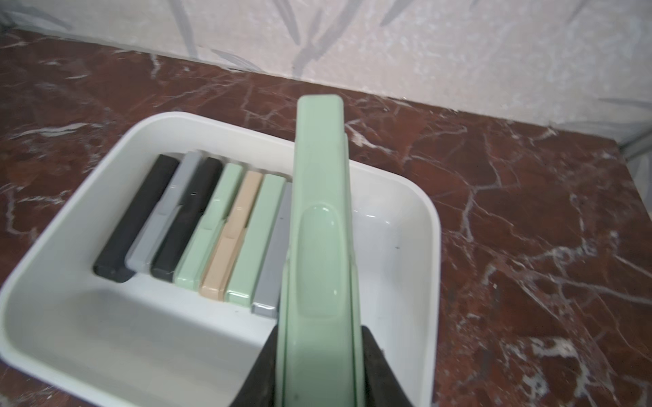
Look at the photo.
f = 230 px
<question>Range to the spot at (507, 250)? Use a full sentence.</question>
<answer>Relative to the camera, the spot at (507, 250) sits at a depth of 30.4cm.</answer>
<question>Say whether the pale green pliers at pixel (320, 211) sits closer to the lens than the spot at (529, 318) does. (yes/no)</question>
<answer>Yes.</answer>
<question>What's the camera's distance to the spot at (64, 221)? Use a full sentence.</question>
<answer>Relative to the camera, the spot at (64, 221) sits at a depth of 21.3cm.</answer>
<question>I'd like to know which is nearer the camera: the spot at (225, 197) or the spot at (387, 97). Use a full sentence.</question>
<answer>Of the spot at (225, 197) and the spot at (387, 97), the camera is closer to the spot at (225, 197).</answer>
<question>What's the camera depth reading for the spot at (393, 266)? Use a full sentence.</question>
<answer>The range from the camera to the spot at (393, 266) is 28.0cm.</answer>
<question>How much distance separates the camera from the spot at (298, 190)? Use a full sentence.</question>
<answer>In this image, the depth of the spot at (298, 190) is roughly 7.8cm.</answer>
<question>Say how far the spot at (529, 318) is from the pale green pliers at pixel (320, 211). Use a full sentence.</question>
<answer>The distance of the spot at (529, 318) from the pale green pliers at pixel (320, 211) is about 33.8cm.</answer>
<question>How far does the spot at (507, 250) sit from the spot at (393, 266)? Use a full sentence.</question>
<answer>A straight line from the spot at (393, 266) to the spot at (507, 250) would be 16.2cm long.</answer>
